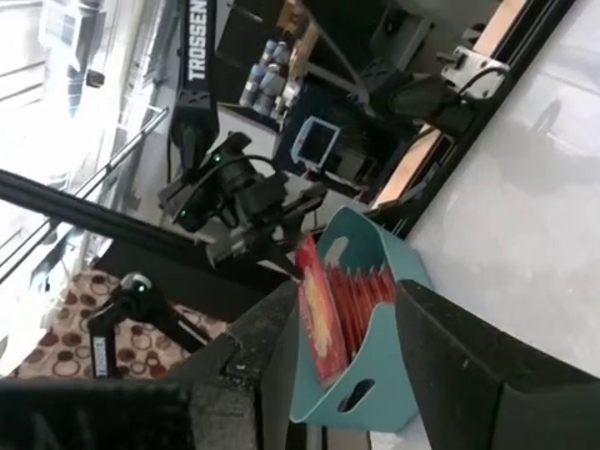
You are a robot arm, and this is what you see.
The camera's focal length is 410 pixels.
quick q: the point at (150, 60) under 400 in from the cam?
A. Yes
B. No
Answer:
A
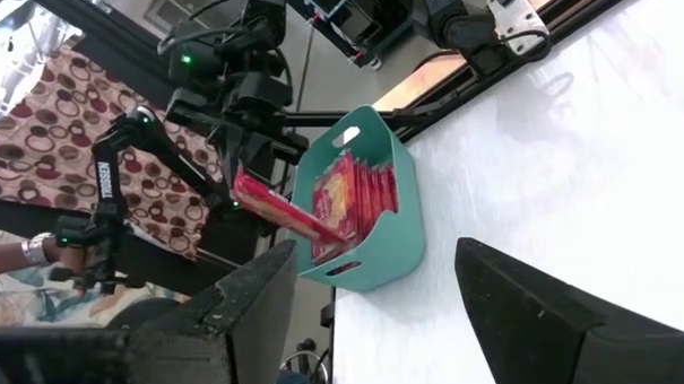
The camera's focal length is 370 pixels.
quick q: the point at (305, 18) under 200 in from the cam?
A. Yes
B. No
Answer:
A
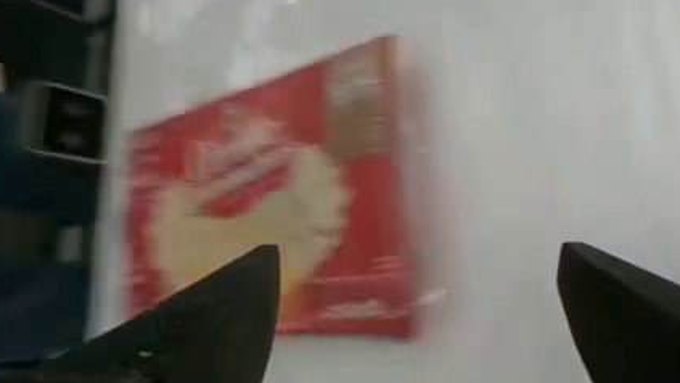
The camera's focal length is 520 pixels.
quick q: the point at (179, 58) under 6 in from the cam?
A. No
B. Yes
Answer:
A
